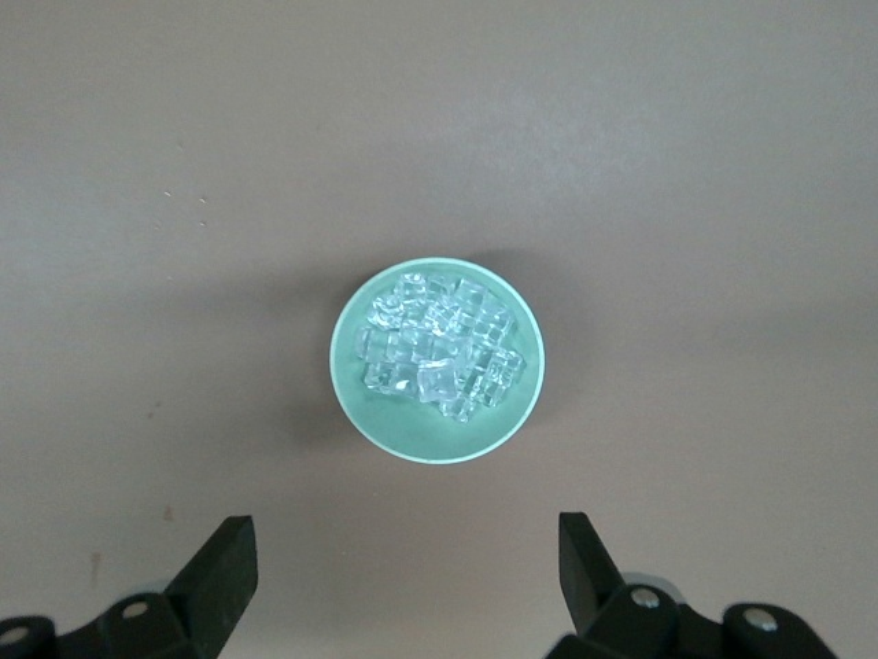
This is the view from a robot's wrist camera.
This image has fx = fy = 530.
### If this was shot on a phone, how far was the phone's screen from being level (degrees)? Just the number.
13

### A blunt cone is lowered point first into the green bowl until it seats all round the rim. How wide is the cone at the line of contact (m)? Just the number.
0.127

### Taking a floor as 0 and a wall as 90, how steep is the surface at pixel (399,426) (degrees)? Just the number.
39

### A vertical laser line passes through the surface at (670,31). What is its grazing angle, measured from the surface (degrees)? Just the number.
90

